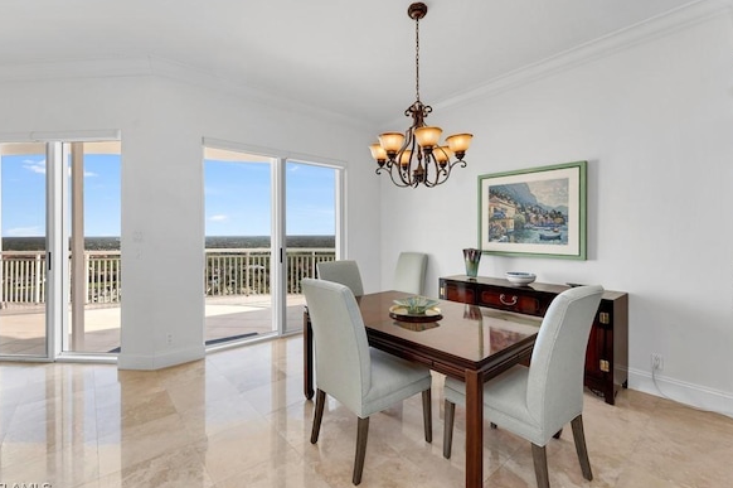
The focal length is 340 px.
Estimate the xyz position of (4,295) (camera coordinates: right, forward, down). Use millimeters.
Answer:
(-3787, 3621, 535)

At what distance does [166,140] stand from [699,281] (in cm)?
453

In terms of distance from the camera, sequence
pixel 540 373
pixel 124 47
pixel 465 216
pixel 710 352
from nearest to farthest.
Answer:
1. pixel 540 373
2. pixel 710 352
3. pixel 124 47
4. pixel 465 216

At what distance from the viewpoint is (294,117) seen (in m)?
4.14

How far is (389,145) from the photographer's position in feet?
7.20

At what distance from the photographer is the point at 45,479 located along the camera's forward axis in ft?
5.92

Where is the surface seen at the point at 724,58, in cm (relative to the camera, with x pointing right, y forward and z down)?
(246, 231, -127)

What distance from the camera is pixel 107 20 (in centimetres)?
255

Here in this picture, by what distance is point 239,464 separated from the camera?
1.92 m

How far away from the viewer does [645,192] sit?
265 cm

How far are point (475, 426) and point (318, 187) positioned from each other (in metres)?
3.67

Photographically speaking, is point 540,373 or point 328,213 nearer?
point 540,373

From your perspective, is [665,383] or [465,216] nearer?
[665,383]

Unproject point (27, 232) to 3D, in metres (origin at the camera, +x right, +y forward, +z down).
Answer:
(-3.42, 3.48, -0.12)

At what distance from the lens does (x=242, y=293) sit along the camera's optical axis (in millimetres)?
5219

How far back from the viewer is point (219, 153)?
3.99 m

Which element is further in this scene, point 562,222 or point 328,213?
point 328,213

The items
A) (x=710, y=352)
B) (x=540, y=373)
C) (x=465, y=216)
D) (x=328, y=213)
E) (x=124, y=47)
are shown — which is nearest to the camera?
(x=540, y=373)

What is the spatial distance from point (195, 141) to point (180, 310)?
1.68m

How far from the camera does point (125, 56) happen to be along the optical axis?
3065 millimetres

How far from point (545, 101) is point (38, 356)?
5.50 metres

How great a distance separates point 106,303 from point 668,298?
5.70m

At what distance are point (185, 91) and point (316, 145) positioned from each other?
155cm
